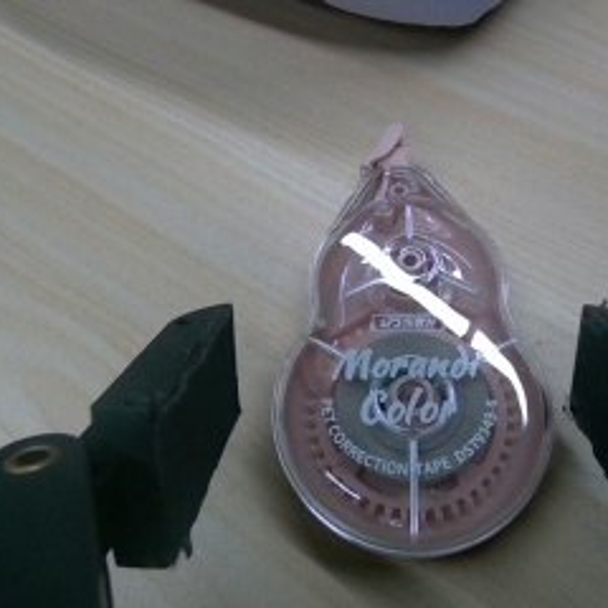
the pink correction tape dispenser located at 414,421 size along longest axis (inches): 3
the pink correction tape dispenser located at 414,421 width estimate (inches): 2
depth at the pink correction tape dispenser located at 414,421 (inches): 4
